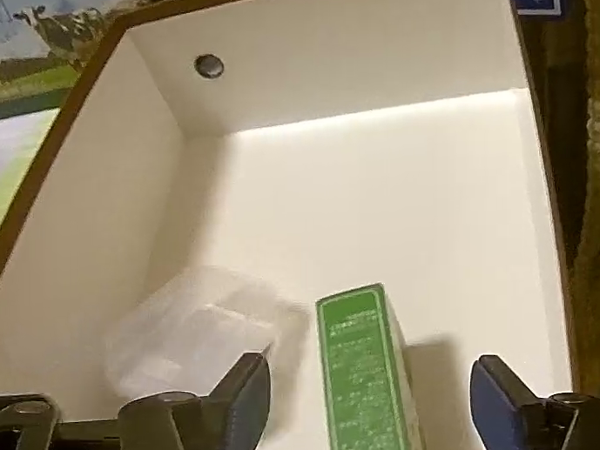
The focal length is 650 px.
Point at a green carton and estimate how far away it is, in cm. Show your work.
Location: (371, 421)
Endpoints: (327, 422), (415, 413)
Apparent span = sqrt((415 - 327)^2 + (422 - 413)^2) = 88 px
Physical span ≈ 3.4 cm
Depth = focal length * physical span / apparent span = 650 * 3.4 / 88 = 25.1 cm
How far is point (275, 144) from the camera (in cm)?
44.7
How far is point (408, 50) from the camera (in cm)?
40.4
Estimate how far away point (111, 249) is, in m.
0.361
